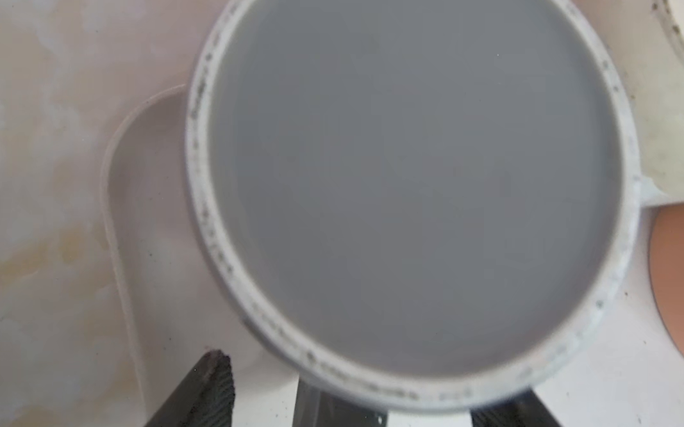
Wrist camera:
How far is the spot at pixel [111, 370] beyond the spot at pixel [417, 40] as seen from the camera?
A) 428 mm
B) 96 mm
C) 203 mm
B) 96 mm
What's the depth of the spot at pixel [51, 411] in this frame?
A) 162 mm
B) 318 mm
A) 162 mm
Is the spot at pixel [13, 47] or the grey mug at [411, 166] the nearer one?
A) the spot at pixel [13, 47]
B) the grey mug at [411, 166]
B) the grey mug at [411, 166]
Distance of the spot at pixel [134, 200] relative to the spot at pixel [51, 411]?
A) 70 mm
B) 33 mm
A) 70 mm
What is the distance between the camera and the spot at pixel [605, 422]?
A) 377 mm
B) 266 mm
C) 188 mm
C) 188 mm
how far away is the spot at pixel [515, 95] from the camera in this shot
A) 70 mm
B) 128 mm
A) 70 mm
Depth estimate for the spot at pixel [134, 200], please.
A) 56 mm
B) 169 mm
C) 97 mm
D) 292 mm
B) 169 mm
